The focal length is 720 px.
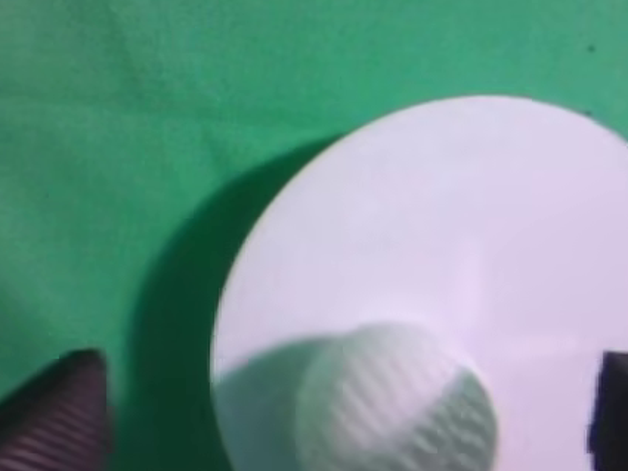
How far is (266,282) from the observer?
16.3cm

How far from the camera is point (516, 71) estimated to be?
0.570 ft

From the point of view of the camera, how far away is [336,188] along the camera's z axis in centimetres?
16.2

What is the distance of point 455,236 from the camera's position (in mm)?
167

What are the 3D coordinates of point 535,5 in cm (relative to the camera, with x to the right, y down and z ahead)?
(5.3, -5.6, 17.2)

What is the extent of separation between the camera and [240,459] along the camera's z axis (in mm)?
165

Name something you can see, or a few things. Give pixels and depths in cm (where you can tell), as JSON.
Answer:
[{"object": "round white plate", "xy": [520, 226], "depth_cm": 16.8}, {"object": "white dimpled ball", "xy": [398, 431]}]

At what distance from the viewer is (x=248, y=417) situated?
0.545 ft

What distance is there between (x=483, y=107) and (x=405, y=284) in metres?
0.044

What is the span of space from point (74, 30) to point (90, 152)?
2.9 cm

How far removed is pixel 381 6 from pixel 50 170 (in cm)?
8.9

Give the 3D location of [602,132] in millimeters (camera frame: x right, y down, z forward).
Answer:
(67, -24, 166)

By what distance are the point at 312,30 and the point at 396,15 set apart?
0.068ft

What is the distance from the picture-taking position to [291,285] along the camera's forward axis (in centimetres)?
16.4

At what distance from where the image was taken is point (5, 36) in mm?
176
